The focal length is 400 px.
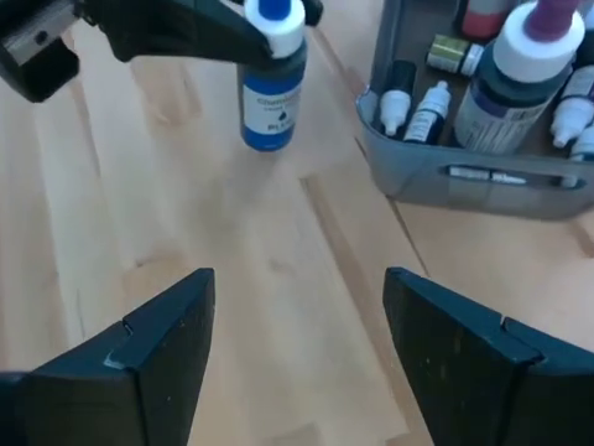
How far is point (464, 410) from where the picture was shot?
77 mm

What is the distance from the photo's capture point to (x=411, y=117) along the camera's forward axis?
10.11 inches

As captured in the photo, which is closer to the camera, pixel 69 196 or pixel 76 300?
pixel 76 300

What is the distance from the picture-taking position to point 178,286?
3.57 inches

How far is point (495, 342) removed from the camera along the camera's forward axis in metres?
0.070

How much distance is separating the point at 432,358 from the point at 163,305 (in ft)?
0.189

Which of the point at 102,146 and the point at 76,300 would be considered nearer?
the point at 76,300

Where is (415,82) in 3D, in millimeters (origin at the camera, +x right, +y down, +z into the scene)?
(76, -91, 267)

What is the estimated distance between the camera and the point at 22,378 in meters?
0.033

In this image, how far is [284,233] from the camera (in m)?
0.252

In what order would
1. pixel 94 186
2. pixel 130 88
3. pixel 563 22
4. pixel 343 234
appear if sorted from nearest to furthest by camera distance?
pixel 563 22, pixel 343 234, pixel 94 186, pixel 130 88

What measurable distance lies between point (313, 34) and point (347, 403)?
0.250 metres

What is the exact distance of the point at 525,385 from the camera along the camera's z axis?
63 mm

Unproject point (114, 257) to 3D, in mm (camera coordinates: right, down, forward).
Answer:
(-123, 23, 264)

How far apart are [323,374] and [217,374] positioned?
0.061 metres

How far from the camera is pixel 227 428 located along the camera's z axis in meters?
0.220

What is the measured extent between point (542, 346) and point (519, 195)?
156 mm

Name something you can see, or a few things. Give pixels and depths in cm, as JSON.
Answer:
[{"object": "translucent tub", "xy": [495, 186], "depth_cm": 19.9}]
